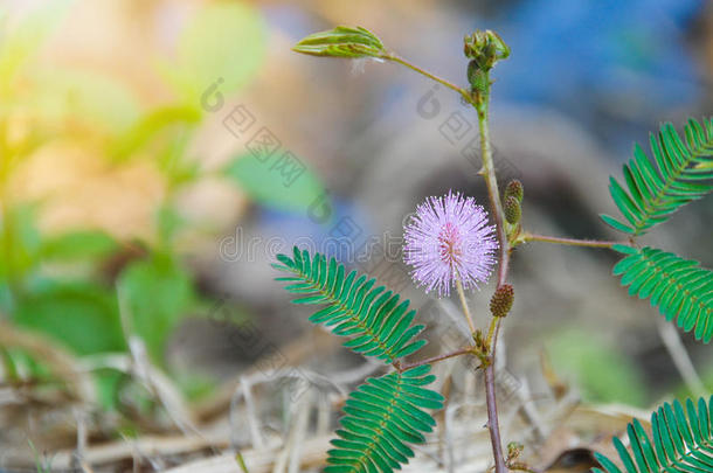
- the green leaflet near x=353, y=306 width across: 1.3 cm
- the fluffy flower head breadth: 1.8 cm
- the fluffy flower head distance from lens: 21.5 cm
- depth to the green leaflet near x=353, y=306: 21.9 cm
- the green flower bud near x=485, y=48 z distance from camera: 21.7 cm
